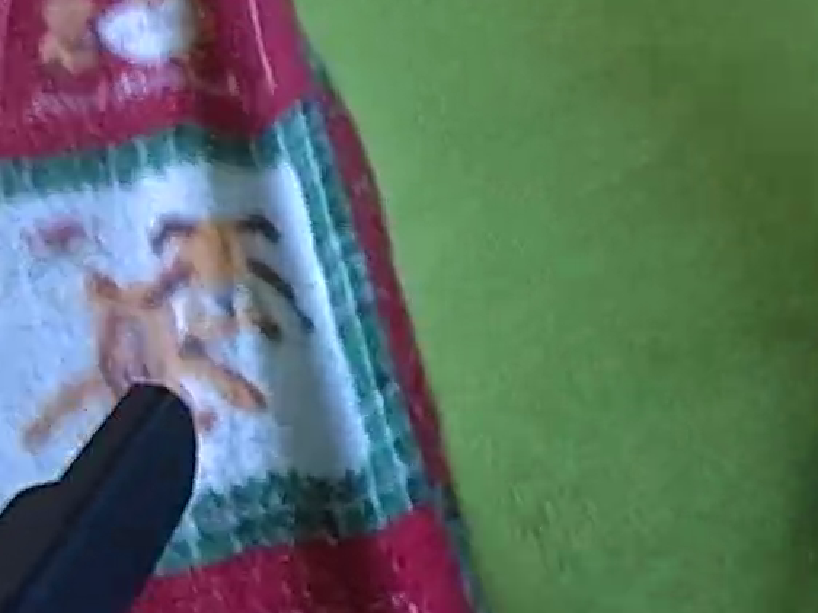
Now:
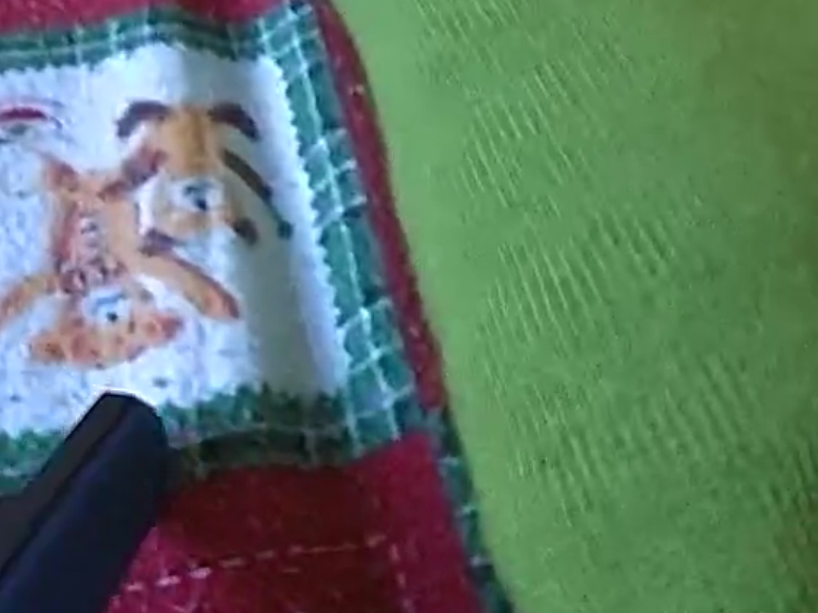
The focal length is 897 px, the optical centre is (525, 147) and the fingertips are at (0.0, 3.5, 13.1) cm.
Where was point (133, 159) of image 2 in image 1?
[167, 272]
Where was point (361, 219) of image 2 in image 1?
[371, 312]
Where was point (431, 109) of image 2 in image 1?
[433, 198]
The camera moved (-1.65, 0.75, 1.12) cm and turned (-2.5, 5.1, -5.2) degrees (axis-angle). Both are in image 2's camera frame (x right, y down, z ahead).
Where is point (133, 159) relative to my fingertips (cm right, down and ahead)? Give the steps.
Match in image 1: (167, 272)
Lens distortion: large, but it mostly cancels out here
Without the rotation = (167, 272) rotated by (2.5, -5.1, 5.2) degrees = (64, 199)
Shift in x = 64 - 133 = -69 px
Pixels from centre = 64 - 525 = -461 px
Depth = (focal length * move right - pixels from centre * move ahead) / shift = (897 * (-1.65) - (-461) * 1.12) / (-69) = (-1480.05 - (-516.32)) / (-69) = -963.73 / (-69) = 14.0 cm
Right of the camera: about -6.6 cm
Down from the camera: about 0.2 cm
From the fingertips = (right, down, depth) - fingertips = (-6.6, 0.2, 14.0) - (0.0, 3.5, 13.1) = (-6.6, -3.3, 0.9) cm
Between the fingers? no
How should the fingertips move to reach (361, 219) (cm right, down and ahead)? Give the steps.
Match in image 1: (371, 312)
Lens distortion: small
Without the rotation = (371, 312) rotated by (2.5, -5.1, 5.2) degrees = (276, 256)
Shift in x = 276 - 361 = -85 px
Pixels from centre = 276 - 525 = -249 px
Depth = (focal length * move right - pixels from centre * move ahead) / shift = (897 * (-1.65) - (-249) * 1.12) / (-85) = (-1480.05 - (-278.88)) / (-85) = -1201.17 / (-85) = 14.1 cm
Right of the camera = (x - centre x) * depth / focal length = (361 - 525) * 14.1 / 897 = -2.6 cm
Down from the camera = (y - centre y) * depth / focal length = (219 - 147) * 14.1 / 897 = 1.1 cm
From the fingertips = (right, down, depth) - fingertips = (-2.6, 1.1, 14.1) - (0.0, 3.5, 13.1) = (-2.6, -2.4, 1.0) cm
Between the fingers? no
